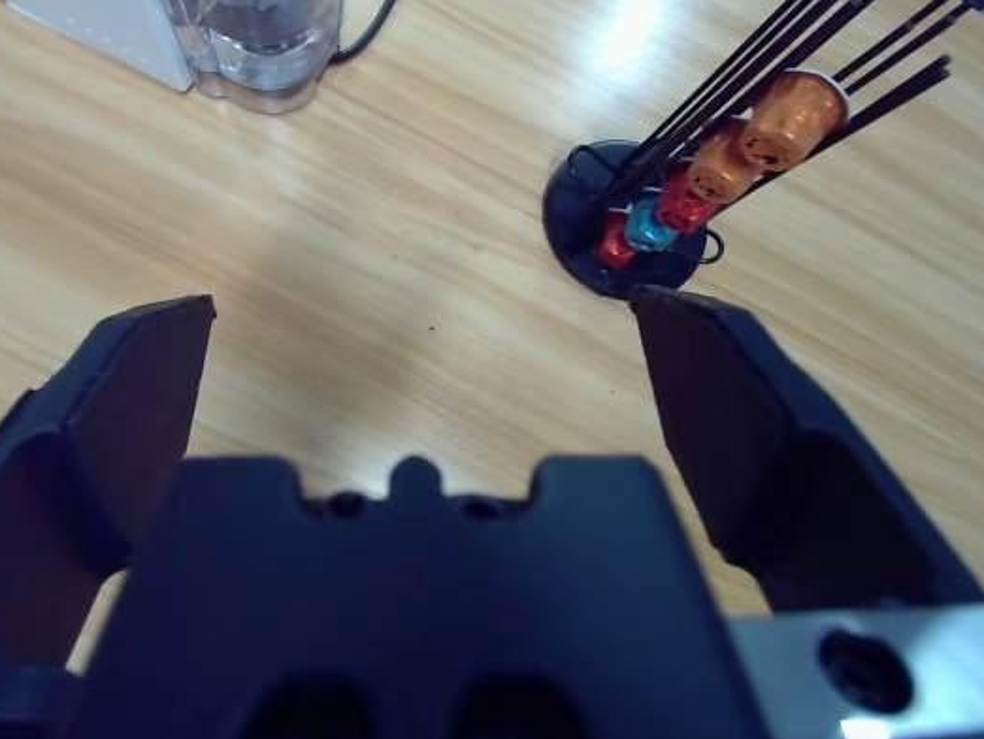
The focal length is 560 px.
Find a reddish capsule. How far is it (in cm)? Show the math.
Location: (685, 210)
Edges: (665, 186), (702, 224)
Apparent size = √((702 - 665)² + (224 - 186)²) = 53 px
Real size ≈ 2.5 cm
Distance = focal length · real size / apparent size = 560 · 2.5 / 53 = 26.4 cm
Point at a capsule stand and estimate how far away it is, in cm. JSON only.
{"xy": [579, 187], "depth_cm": 36.6}
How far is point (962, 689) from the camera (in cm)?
4.3
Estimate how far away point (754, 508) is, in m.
0.079
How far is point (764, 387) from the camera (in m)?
0.077
